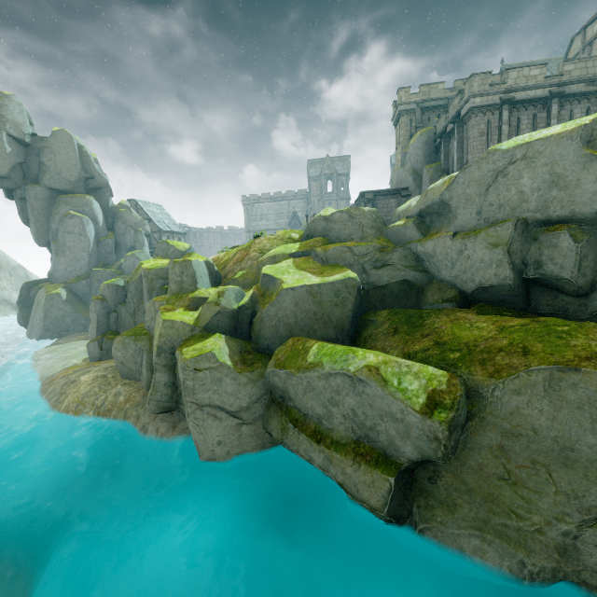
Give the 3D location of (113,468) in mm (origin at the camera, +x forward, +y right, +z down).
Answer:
(13281, -8239, 7574)

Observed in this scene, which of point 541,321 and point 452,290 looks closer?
point 541,321

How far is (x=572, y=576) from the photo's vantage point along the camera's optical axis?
6398mm

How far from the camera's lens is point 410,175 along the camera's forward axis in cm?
2902

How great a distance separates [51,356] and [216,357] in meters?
23.1

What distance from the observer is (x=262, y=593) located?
8.46m

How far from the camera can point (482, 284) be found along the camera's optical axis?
1087 cm

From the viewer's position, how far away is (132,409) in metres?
14.7

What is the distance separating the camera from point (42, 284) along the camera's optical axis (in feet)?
124

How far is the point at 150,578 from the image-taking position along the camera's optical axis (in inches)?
351

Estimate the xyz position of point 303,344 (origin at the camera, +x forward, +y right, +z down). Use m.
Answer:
(10.89, 0.19, 1.68)

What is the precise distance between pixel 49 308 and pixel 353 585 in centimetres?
3880

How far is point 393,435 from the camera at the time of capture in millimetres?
7738

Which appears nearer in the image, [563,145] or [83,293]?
[563,145]

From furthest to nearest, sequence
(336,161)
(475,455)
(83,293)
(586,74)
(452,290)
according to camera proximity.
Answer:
1. (336,161)
2. (83,293)
3. (586,74)
4. (452,290)
5. (475,455)

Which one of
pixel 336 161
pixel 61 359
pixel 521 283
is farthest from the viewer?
pixel 336 161

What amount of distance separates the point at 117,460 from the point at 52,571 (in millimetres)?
3974

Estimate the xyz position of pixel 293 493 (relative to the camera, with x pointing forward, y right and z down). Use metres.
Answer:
(11.02, -0.19, 7.21)

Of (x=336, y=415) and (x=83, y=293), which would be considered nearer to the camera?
(x=336, y=415)

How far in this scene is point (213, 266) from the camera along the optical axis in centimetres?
1802

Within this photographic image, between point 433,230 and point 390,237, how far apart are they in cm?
256

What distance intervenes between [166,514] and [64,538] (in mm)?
4740

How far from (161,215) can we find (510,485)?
210 ft
